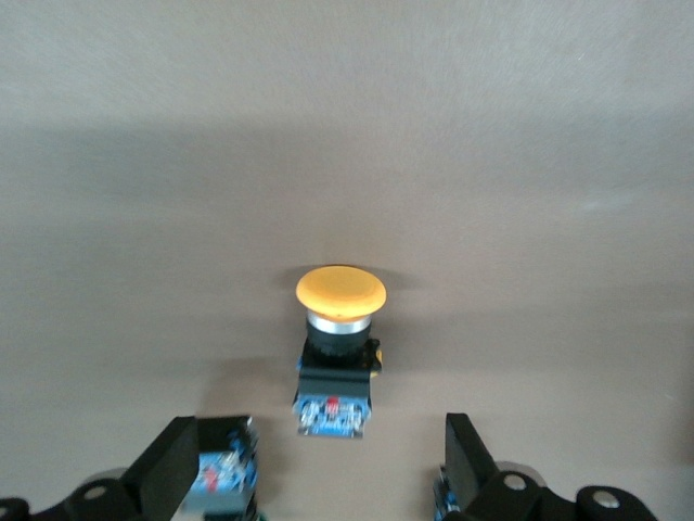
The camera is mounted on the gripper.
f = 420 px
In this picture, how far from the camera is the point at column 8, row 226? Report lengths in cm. About 18.9 cm.
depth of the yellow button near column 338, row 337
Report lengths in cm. About 18.1 cm.
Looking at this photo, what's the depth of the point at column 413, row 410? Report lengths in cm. About 22.8 cm.
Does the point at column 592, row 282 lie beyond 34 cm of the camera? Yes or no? No.
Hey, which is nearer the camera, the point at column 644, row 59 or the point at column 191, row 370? The point at column 644, row 59.
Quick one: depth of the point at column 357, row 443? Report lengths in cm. About 23.6 cm.
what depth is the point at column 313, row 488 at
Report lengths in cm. About 24.8 cm.
